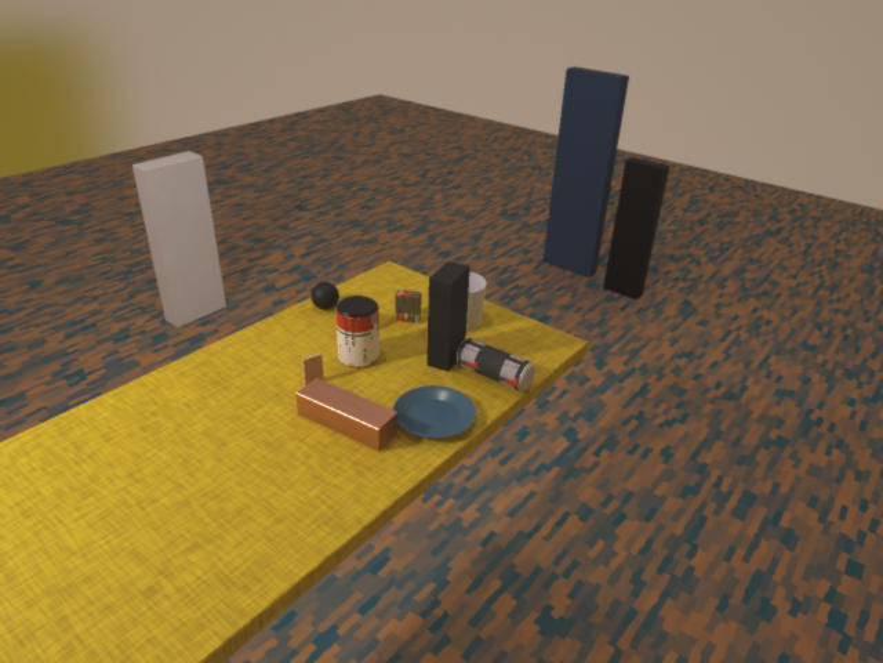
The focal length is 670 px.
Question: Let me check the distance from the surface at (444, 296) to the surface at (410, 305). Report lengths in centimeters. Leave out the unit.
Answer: 20.6

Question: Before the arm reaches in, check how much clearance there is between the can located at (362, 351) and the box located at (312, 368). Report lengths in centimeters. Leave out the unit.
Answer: 5.0

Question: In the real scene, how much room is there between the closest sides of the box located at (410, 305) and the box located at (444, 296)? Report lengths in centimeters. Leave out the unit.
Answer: 9.4

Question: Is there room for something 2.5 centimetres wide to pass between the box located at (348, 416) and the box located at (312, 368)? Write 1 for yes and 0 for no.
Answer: 1

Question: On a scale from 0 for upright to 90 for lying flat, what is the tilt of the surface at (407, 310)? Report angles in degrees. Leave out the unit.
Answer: 0

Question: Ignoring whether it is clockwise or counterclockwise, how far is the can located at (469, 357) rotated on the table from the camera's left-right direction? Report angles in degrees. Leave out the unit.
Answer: 36

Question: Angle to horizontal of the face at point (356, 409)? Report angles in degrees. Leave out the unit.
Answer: 1

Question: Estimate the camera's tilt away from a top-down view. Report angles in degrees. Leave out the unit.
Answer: 58

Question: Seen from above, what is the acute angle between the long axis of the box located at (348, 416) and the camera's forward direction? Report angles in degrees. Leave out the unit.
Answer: 59

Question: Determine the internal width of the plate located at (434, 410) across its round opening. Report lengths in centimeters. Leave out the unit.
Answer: 12.8

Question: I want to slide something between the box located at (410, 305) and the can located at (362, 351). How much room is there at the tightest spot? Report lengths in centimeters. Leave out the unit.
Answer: 10.8

